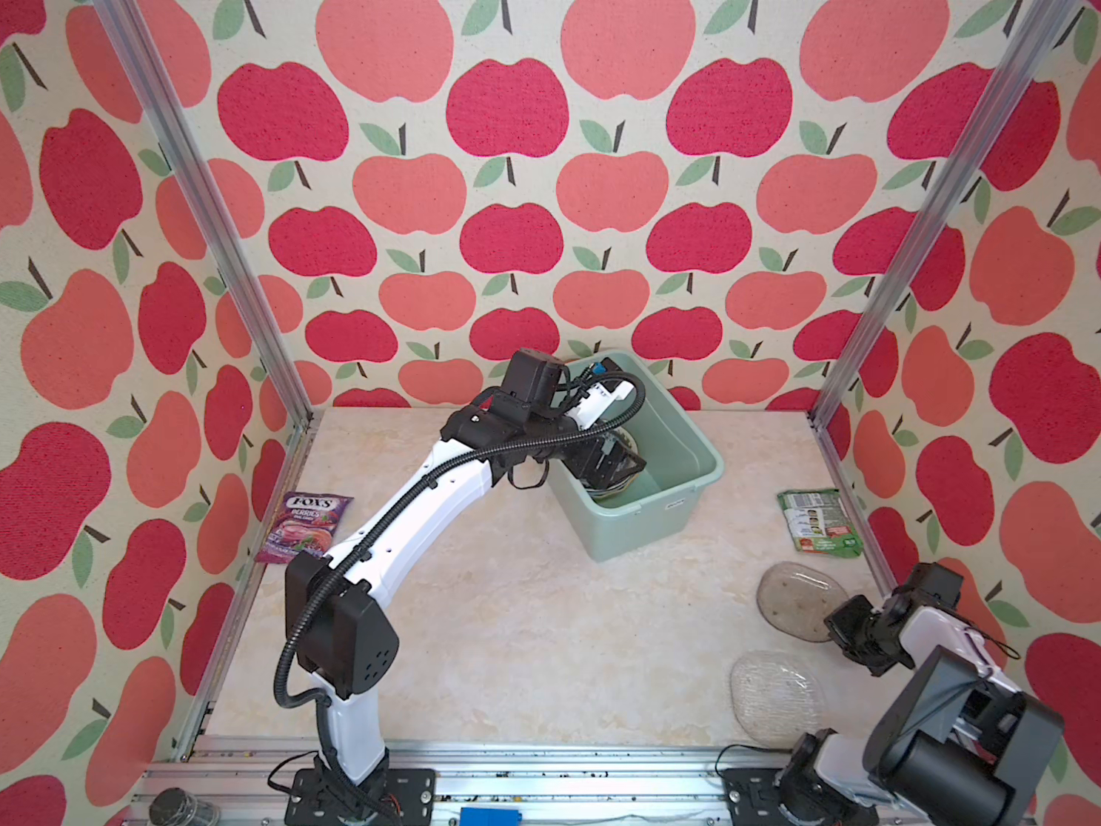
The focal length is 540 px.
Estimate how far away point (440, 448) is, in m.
0.566
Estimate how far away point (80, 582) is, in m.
0.657
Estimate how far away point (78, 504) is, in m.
0.657
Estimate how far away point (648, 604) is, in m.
0.945
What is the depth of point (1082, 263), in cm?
67.4
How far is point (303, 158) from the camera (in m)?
0.863
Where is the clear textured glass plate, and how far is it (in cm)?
(748, 684), 85.4 cm
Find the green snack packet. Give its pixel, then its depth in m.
(835, 533), 1.021 m
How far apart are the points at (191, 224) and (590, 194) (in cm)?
66.5
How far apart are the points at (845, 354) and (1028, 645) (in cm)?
60.2
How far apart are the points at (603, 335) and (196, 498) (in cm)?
80.6
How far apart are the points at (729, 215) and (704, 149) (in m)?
0.128
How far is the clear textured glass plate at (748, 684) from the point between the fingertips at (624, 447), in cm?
43.4
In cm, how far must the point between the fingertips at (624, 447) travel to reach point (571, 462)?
10.3
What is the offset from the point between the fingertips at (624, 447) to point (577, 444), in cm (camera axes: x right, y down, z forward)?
-7.3, -0.2, -8.1
